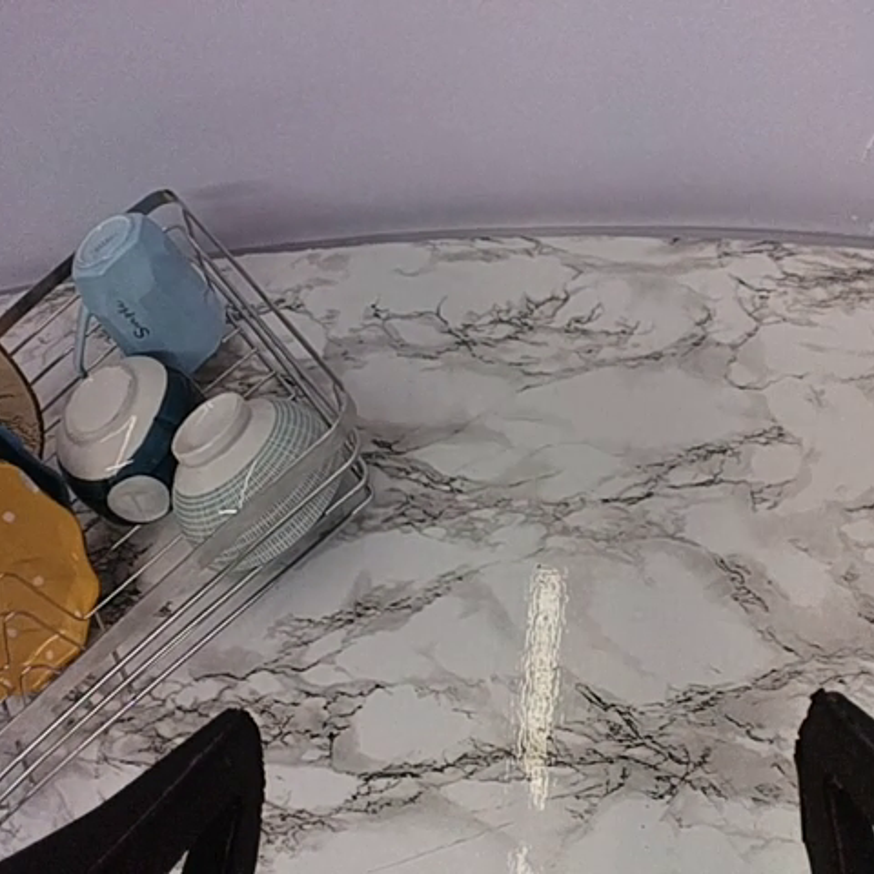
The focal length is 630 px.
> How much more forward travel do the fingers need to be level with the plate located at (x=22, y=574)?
15.8 centimetres
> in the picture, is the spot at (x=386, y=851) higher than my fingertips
no
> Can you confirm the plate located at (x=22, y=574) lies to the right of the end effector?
no
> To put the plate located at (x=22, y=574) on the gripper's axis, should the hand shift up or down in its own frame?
down
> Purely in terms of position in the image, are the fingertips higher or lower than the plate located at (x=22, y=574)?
lower
